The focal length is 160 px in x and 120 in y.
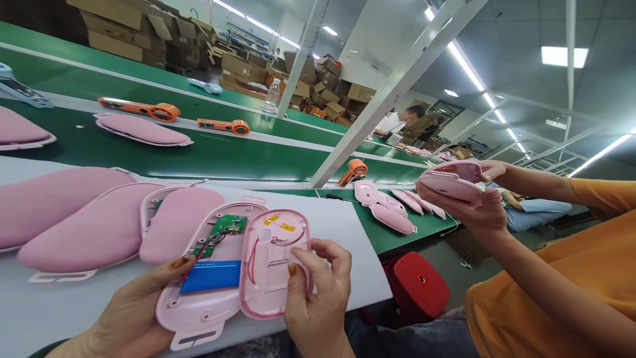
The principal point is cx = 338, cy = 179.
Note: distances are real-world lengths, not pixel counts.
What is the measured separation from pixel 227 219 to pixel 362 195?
452 mm

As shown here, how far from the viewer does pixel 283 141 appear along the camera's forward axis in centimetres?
66.6

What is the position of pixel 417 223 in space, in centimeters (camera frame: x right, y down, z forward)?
(33.5, 25.0, 67.1)

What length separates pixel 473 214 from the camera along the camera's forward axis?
254 mm

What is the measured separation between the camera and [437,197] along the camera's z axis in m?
0.27

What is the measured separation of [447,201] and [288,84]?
1006 mm

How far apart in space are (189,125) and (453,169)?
2.590ft

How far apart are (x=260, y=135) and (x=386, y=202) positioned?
0.62 metres

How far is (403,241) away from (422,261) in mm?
510

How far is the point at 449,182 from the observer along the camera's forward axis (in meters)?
0.24

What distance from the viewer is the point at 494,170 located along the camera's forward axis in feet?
0.95

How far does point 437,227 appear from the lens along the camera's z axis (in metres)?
0.72

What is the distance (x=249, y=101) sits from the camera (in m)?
1.13

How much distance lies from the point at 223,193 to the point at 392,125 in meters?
2.11

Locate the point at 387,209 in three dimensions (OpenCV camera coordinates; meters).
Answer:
(0.181, 0.153, 0.586)

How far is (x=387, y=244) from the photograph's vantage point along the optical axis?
1.615 ft

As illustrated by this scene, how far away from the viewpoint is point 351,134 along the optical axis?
38.8cm

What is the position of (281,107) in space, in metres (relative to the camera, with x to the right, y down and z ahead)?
(-0.336, -0.549, 0.915)
